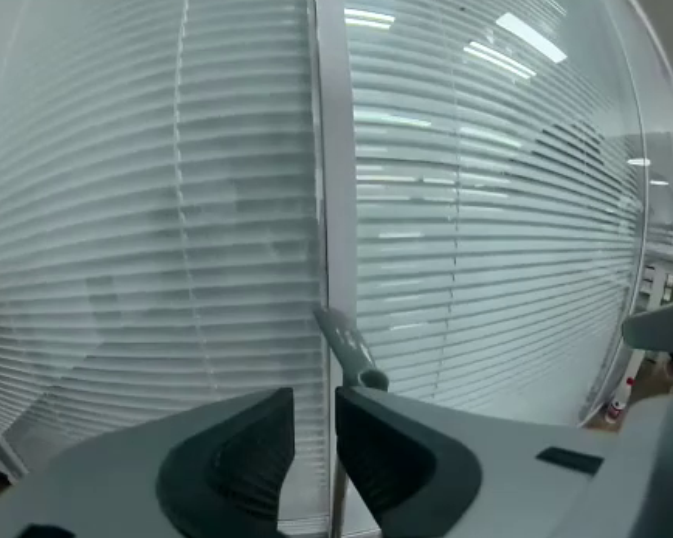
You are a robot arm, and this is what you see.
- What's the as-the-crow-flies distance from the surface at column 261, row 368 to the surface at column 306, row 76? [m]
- 0.327 metres.
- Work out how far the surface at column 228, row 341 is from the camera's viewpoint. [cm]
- 24.2 centimetres.
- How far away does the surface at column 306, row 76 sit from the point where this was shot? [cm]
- 19.9 centimetres.
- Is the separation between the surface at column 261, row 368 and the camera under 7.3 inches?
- No.
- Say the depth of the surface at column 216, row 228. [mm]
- 213 millimetres.
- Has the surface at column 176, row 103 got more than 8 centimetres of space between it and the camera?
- Yes.
